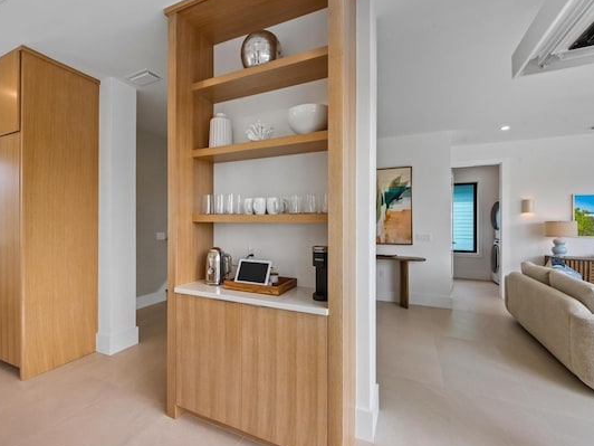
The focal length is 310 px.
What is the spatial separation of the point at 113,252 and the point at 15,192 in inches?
34.6

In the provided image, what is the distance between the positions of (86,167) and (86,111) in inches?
20.3

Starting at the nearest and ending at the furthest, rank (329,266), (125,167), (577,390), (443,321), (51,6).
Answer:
(329,266) < (51,6) < (577,390) < (125,167) < (443,321)

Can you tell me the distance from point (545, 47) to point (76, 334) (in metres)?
4.14

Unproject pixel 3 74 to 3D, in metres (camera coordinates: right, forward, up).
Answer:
(-2.39, 2.38, 1.21)

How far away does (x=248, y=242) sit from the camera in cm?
210

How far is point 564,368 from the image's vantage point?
2763 mm

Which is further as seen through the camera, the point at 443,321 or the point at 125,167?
the point at 443,321

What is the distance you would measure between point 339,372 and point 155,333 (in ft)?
8.76

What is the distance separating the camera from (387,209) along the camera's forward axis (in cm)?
504

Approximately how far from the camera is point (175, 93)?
6.11 ft

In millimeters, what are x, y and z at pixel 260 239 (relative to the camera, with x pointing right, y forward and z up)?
(-251, 2070, -114)

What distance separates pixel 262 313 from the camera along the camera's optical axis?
1.63 m

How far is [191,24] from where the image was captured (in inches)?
78.3

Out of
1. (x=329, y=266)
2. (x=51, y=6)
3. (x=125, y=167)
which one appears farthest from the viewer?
(x=125, y=167)

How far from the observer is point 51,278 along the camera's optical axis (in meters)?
2.47

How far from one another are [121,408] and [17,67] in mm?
2663

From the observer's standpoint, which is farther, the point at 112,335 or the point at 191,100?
the point at 112,335

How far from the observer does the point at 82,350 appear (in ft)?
8.83

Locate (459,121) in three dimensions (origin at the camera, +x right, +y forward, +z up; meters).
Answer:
(2.21, 4.38, 1.39)

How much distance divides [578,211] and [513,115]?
2346 millimetres

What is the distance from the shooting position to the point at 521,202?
5.51m

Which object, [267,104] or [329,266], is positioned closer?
[329,266]
